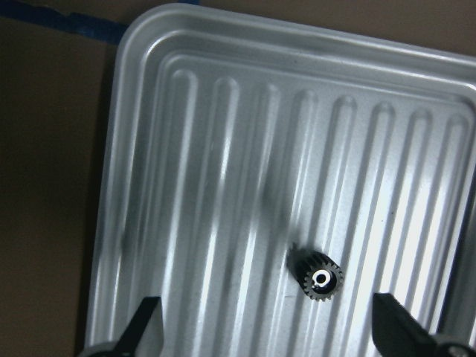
To line the hand up with the small dark toothed bearing gear, how far left or right, and how far up or down (inches)?
=> 1.1 in to the right; 0.3 in up
In this picture, how far from the camera is the small dark toothed bearing gear (inches)?
=> approx. 6.9 in
